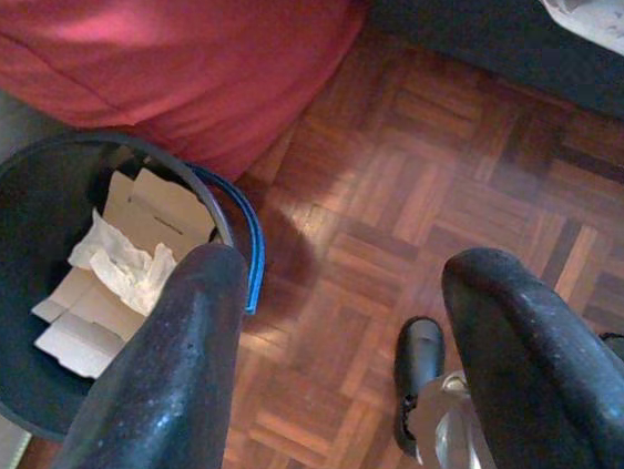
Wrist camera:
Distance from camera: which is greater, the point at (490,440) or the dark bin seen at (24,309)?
the dark bin seen at (24,309)
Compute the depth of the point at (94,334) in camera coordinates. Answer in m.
0.509 m
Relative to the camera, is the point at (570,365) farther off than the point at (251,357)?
no
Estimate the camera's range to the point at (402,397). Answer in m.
0.619 m
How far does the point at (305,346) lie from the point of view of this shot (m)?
0.664 m
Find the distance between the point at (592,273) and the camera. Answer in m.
0.630 m
